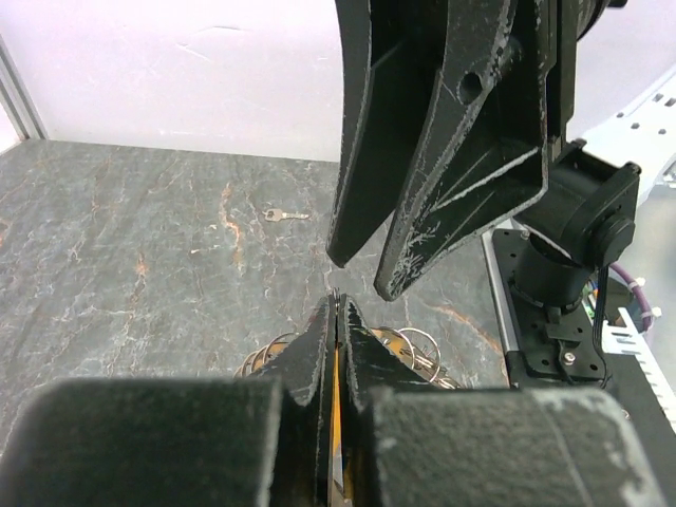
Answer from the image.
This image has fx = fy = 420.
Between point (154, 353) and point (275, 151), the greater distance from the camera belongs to point (275, 151).
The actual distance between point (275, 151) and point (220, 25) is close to 19 cm.
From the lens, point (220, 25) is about 57 cm away.
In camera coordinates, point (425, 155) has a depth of 14 cm.
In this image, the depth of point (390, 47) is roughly 15 cm.
